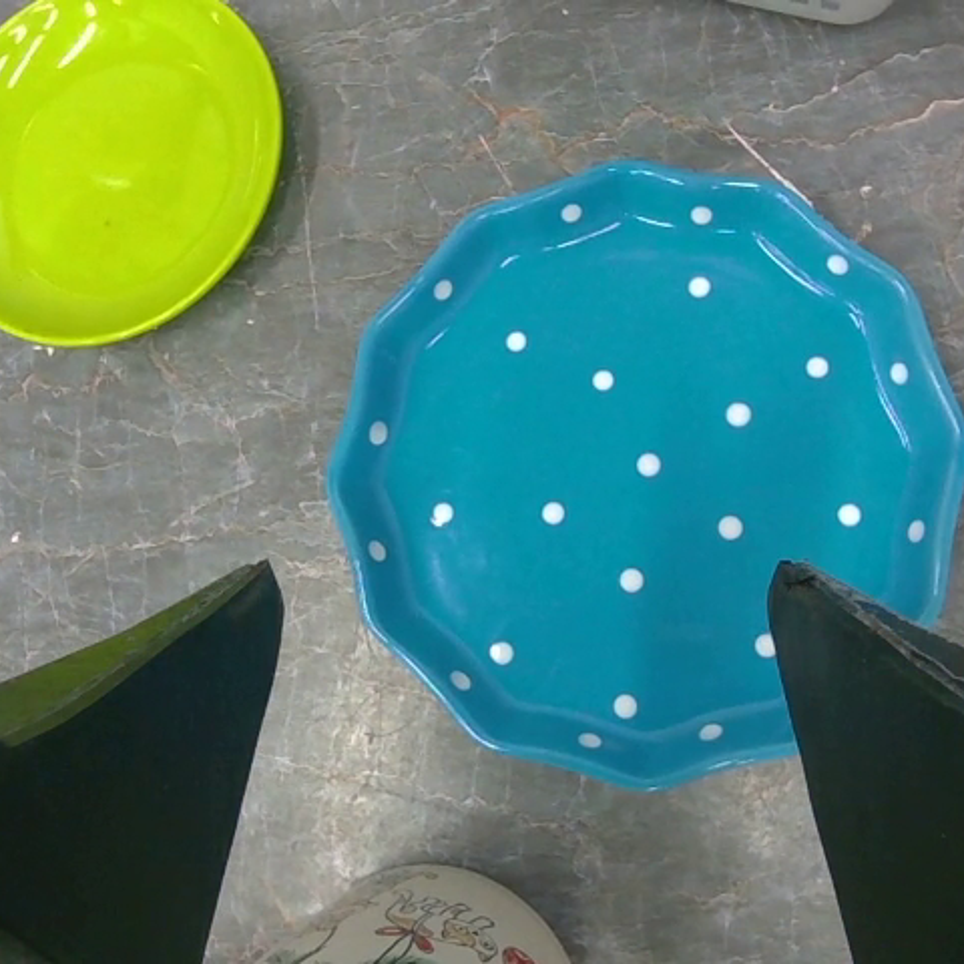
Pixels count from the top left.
For someone behind the camera facing the same way, is the lime-green plate @ (107, 131) on their left-hand side?
Yes.
When adding a border on one side to centre the blue dotted plate @ (657, 416), which side is left without a border, left or right?
Left.
